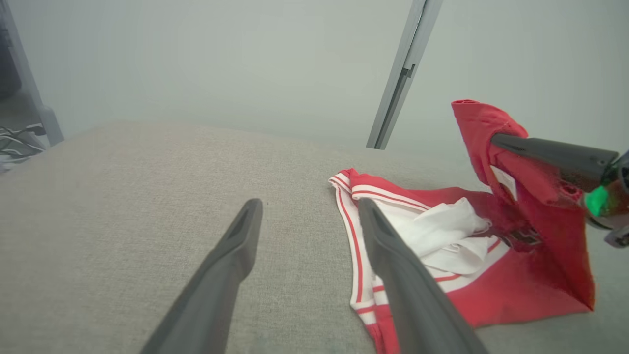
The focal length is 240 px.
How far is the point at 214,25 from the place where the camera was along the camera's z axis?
1.803 feet

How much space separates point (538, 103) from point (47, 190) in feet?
3.603

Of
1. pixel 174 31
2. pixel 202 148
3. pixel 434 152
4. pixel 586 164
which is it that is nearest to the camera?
pixel 586 164

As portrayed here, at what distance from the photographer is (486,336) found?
0.184 meters

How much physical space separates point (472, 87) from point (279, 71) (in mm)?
545

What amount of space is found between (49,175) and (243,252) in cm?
31.9

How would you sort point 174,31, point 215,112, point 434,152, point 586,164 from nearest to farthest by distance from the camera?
point 586,164 < point 174,31 < point 215,112 < point 434,152

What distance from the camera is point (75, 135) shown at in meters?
0.324

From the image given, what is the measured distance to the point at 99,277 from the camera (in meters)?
0.167

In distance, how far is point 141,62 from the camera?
57.7cm

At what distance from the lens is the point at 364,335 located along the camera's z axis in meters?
0.170

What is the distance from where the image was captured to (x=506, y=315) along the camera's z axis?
0.192m

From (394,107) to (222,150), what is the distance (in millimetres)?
541

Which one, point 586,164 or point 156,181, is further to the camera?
point 156,181

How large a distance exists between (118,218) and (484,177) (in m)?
0.363

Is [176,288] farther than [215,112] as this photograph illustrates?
No

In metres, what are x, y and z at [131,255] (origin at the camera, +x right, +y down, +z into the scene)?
(-0.145, 0.054, 0.186)

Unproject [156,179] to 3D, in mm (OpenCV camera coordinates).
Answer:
(-179, -8, 266)

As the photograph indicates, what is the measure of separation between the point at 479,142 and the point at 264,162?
25.7 centimetres

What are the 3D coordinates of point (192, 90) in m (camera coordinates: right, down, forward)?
(-0.323, -0.253, 0.624)

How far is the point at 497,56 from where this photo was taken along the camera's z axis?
2.096 feet

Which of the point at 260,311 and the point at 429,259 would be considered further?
the point at 429,259

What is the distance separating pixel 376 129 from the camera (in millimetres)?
727
